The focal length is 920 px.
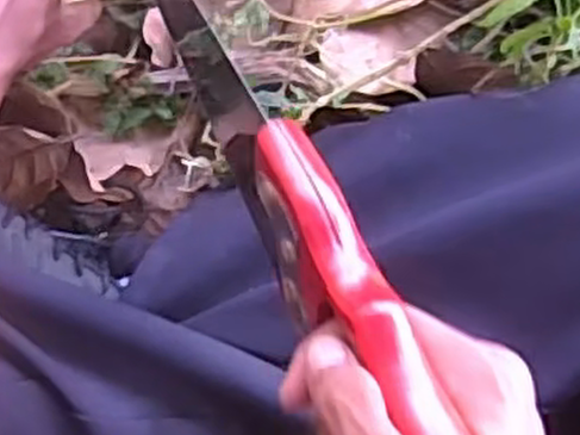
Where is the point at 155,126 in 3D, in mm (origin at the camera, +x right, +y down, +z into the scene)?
(-85, -57, 569)

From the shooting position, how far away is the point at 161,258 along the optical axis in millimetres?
512

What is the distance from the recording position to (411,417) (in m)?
0.290

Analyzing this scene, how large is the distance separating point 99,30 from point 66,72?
5.8 cm

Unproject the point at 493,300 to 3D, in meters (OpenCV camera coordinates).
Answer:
(0.089, 0.038, 0.444)

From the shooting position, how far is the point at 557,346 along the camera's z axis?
43.5 centimetres

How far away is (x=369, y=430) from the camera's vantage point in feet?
0.923

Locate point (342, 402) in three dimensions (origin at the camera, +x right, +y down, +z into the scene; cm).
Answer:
(1.5, 5.6, 28.7)

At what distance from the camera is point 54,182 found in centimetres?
52.1

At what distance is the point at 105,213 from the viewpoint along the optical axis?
0.547m

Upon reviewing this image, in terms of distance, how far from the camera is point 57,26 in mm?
493

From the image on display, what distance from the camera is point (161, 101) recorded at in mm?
559

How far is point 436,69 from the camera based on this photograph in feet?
1.850
